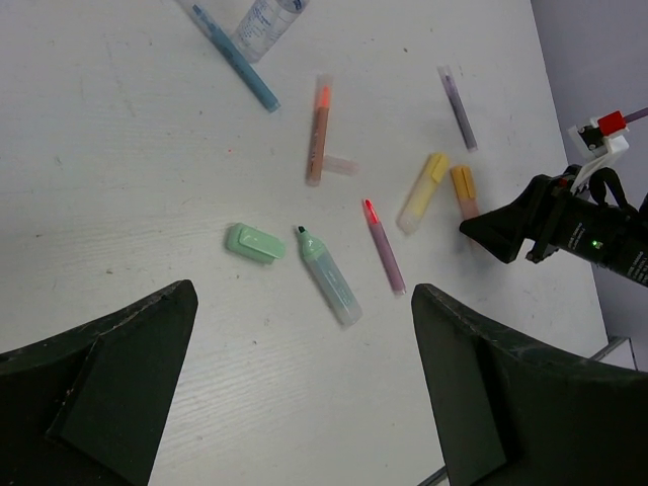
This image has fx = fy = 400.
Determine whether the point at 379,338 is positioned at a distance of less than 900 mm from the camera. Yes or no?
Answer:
Yes
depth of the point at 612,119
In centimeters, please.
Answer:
Depth: 37.0 cm.
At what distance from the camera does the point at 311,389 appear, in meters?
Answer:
About 0.348 m.
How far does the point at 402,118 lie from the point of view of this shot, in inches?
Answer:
Its depth is about 18.4 in.
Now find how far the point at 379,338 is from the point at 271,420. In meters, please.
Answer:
~0.135 m
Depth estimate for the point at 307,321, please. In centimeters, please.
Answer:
The camera is 35.5 cm from the point at 307,321.
